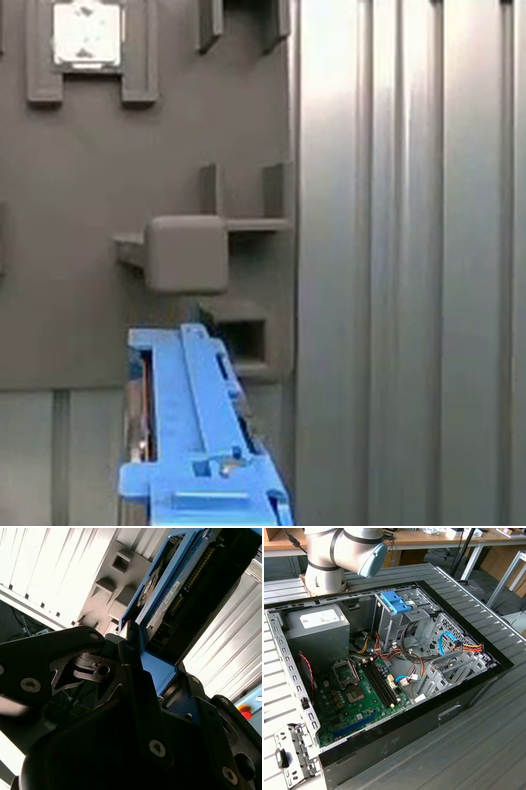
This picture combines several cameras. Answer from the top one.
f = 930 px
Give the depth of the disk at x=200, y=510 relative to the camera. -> about 12.7 centimeters
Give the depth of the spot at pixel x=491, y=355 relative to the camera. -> about 52.2 centimeters
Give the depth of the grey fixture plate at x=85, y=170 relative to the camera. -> about 46.0 centimeters
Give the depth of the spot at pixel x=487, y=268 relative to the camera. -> about 52.1 centimeters
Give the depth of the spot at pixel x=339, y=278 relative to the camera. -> about 50.3 centimeters
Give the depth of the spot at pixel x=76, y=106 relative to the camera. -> about 45.7 centimeters
